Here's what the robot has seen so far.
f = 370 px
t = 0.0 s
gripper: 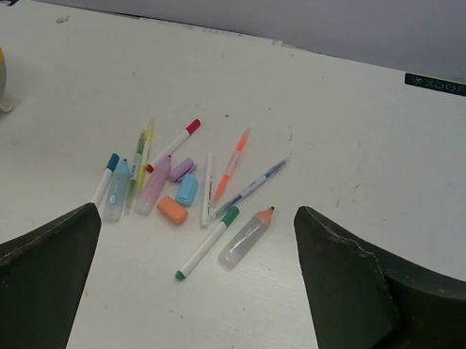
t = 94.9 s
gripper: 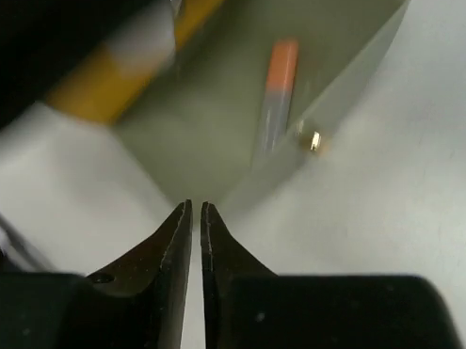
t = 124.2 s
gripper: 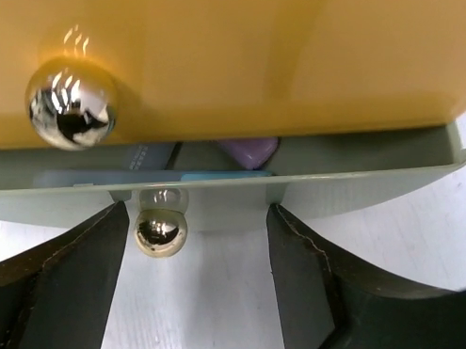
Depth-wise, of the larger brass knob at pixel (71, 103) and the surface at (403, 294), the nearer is the surface at (403, 294).
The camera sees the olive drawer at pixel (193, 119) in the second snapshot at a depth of 360 mm.
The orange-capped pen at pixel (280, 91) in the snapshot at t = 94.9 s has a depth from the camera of 314 mm.
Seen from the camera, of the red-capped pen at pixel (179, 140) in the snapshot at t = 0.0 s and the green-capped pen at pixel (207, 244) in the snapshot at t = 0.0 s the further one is the red-capped pen.
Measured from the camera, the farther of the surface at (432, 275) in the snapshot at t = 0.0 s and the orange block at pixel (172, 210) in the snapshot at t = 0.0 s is the orange block at pixel (172, 210) in the snapshot at t = 0.0 s.
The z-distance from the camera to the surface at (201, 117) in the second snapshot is 359 mm.
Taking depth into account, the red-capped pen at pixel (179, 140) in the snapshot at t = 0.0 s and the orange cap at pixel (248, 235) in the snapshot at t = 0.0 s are 194 mm apart.
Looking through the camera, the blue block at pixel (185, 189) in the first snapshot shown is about 509 mm away.
